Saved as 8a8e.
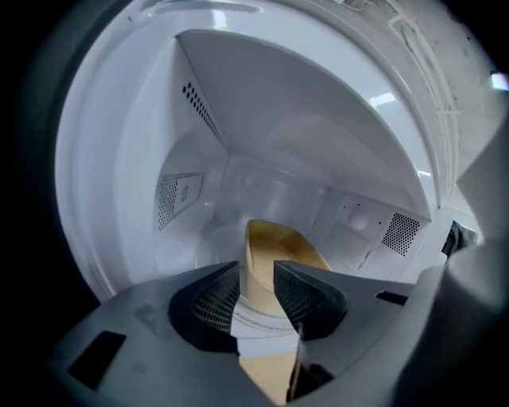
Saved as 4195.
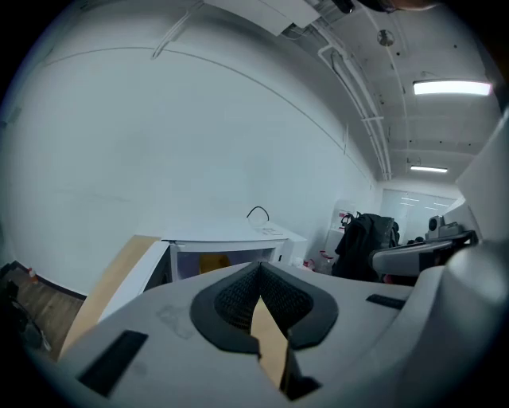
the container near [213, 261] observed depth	43.3 cm.
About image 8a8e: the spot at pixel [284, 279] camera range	8.1 cm.
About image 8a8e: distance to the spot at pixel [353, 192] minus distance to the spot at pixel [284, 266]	13.4 cm.
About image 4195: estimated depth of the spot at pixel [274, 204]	103.3 cm.
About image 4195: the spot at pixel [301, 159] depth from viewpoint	112.6 cm.
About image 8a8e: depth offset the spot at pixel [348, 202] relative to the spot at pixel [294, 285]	16.2 cm.
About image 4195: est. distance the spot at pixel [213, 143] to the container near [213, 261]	68.7 cm.
